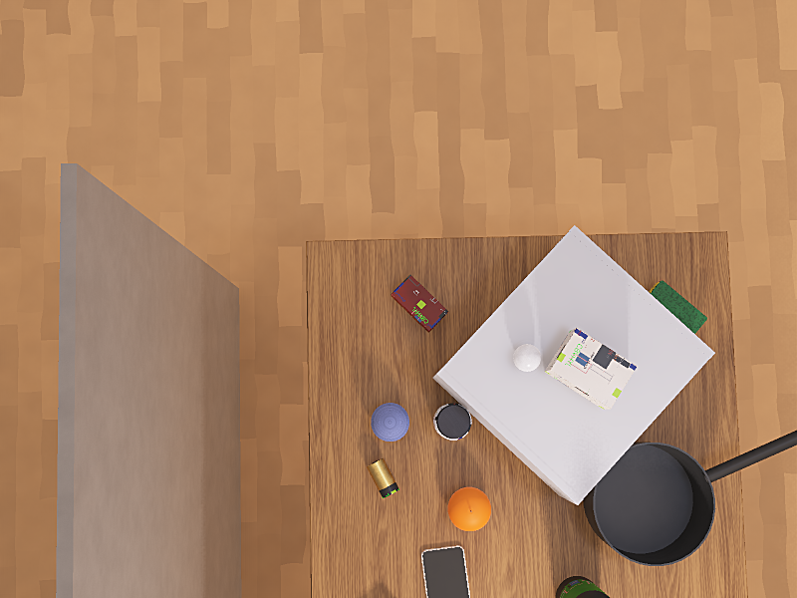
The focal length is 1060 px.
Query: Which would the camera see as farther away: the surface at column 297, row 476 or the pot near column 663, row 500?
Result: surface at column 297, row 476
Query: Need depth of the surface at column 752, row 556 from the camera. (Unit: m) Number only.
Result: 2.60
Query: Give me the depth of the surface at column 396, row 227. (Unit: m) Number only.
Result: 2.68
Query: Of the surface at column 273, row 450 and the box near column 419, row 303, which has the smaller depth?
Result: box near column 419, row 303
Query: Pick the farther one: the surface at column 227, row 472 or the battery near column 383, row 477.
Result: surface at column 227, row 472
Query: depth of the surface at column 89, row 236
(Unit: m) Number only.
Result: 1.37
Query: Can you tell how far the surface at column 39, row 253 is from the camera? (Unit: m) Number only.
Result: 2.68
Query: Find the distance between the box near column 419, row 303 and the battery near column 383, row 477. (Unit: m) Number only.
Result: 0.31
